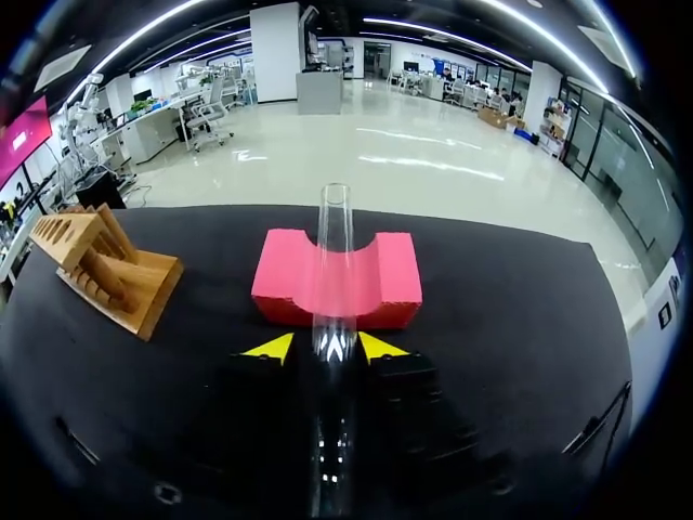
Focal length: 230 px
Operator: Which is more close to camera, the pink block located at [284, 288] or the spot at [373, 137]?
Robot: The pink block located at [284, 288]
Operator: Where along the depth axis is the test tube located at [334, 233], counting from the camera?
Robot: About 120 mm
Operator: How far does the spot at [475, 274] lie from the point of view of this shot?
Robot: About 153 mm
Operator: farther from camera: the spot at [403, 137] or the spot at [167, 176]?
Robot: The spot at [403, 137]
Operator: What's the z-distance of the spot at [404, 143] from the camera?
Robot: About 2424 mm
